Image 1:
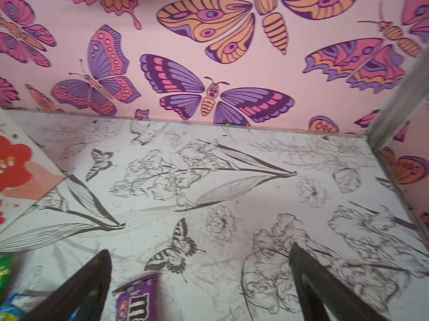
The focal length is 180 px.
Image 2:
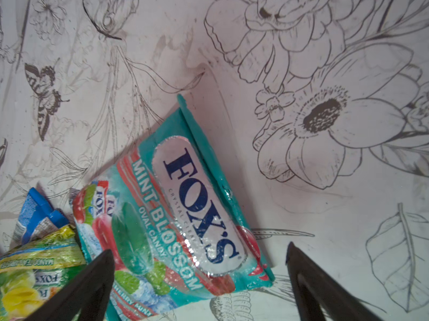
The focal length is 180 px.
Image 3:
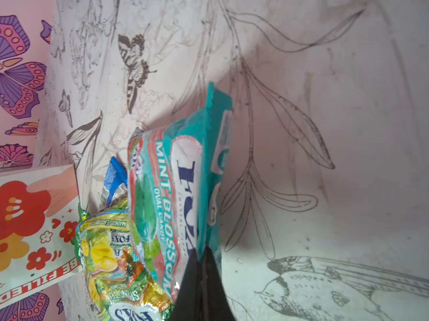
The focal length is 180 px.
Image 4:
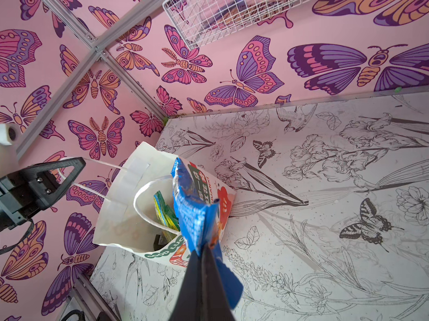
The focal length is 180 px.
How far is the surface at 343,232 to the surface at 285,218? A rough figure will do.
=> I'd say 107 mm.
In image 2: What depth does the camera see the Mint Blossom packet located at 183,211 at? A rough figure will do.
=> The Mint Blossom packet located at 183,211 sits about 122 mm away.
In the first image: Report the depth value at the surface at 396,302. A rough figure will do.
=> Maybe 250 mm.
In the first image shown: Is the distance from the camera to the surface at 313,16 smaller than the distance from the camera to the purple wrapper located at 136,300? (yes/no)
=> no
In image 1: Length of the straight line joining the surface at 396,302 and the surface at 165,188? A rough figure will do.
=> Approximately 358 mm.
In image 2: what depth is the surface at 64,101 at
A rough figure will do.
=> 187 mm.
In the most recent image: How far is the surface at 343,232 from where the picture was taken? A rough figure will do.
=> It's 379 mm away.
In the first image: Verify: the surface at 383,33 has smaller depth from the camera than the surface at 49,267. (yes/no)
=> no
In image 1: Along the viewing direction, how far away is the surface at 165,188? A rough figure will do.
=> Maybe 353 mm.
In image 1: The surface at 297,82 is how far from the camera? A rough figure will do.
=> It's about 416 mm away.
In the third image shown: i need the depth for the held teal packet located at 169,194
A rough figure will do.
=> 105 mm, roughly.
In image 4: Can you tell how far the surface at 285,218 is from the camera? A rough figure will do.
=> Its depth is about 438 mm.
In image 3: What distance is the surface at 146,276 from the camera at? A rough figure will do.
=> 186 mm from the camera.
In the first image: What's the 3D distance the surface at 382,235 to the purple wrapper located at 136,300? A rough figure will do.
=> Best guess: 365 mm.
